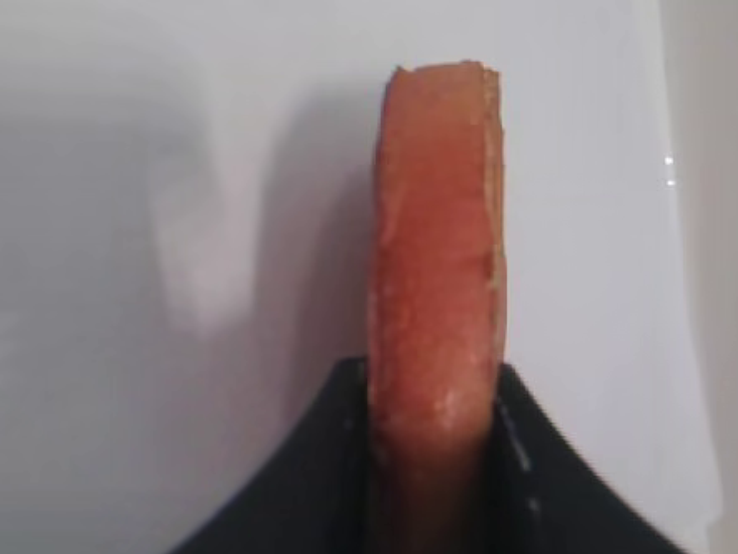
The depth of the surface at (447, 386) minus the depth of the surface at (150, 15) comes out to -5.6 cm.
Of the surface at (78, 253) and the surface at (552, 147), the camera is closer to the surface at (78, 253).
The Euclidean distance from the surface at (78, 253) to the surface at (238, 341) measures 3.4 cm.
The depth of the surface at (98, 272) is 14.8 cm.
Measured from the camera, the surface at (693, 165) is 21.8 cm away.
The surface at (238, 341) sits 16.1 cm from the camera.
